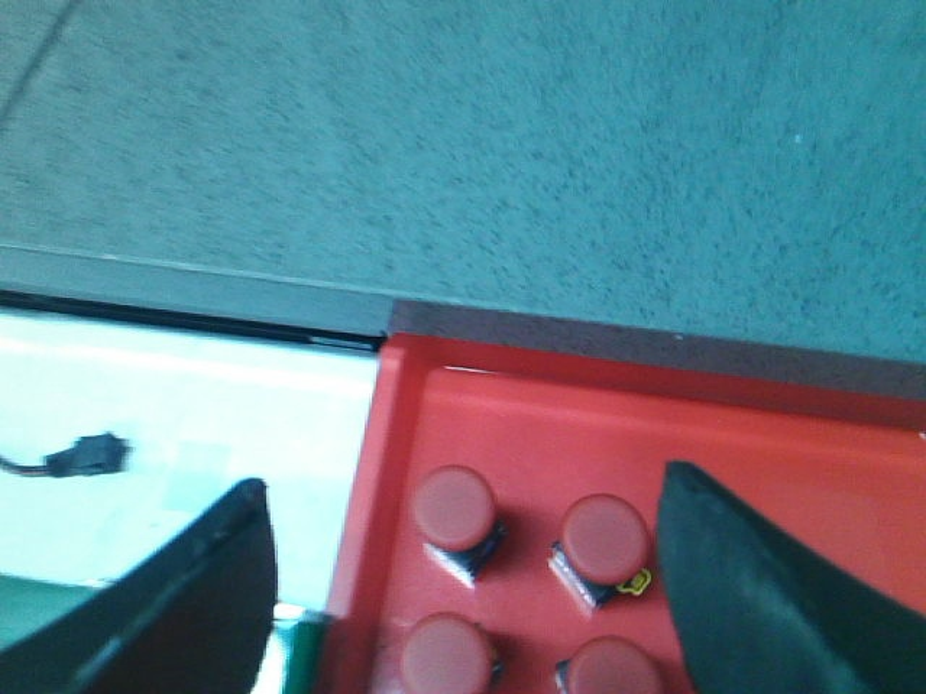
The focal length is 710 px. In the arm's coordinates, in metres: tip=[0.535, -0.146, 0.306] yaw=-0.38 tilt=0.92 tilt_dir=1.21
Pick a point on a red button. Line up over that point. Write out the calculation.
Red button: at (449, 651)
Spot straight below the gripper: (492, 675)
Error right in the picture: about -0.017 m
Error up in the picture: about 0.008 m
Picture right, in the arm's axes = (cos(yaw), sin(yaw)) = (cos(-0.38), sin(-0.38)) = (0.929, -0.371)
Picture up, in the arm's axes = (-sin(yaw), cos(yaw)) = (0.371, 0.929)
Move = error right * picture right + error up * picture up = -0.017 * (0.929, -0.371) + 0.008 * (0.371, 0.929) = (-0.013, 0.014) m
Goal = tip + move = (0.535, -0.146) + (-0.013, 0.014) = (0.522, -0.132) m
Length of the move = sqrt((-0.013)^2 + 0.014^2) = 0.019 m
Lined up to begin with (within 0.02 m)? 0.019 < 0.02, so yes
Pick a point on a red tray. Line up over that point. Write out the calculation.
Red tray: at (554, 427)
Spot straight below the gripper: (492, 675)
Error right in the picture: about 0.041 m
Error up in the picture: about 0.136 m
Picture right, in the arm's axes = (cos(yaw), sin(yaw)) = (cos(-0.38), sin(-0.38)) = (0.929, -0.371)
Picture up, in the arm's axes = (-sin(yaw), cos(yaw)) = (0.371, 0.929)
Move = error right * picture right + error up * picture up = 0.041 * (0.929, -0.371) + 0.136 * (0.371, 0.929) = (0.089, 0.111) m
Goal = tip + move = (0.535, -0.146) + (0.089, 0.111) = (0.624, -0.035) m
Length of the move = sqrt(0.089^2 + 0.111^2) = 0.142 m
Lined up to begin with (within 0.02 m)? 0.142 >= 0.02, so no
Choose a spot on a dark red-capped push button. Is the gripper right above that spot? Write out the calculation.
Dark red-capped push button: at (609, 665)
Spot straight below the gripper: (492, 675)
Error right in the picture: about 0.046 m
Error up in the picture: about 0.002 m
Picture right, in the arm's axes = (cos(yaw), sin(yaw)) = (cos(-0.38), sin(-0.38)) = (0.929, -0.371)
Picture up, in the arm's axes = (-sin(yaw), cos(yaw)) = (0.371, 0.929)
Move = error right * picture right + error up * picture up = 0.046 * (0.929, -0.371) + 0.002 * (0.371, 0.929) = (0.043, -0.015) m
Goal = tip + move = (0.535, -0.146) + (0.043, -0.015) = (0.578, -0.161) m
Length of the move = sqrt(0.043^2 + (-0.015)^2) = 0.046 m
Lined up (within 0.02 m)? 0.046 >= 0.02, so no
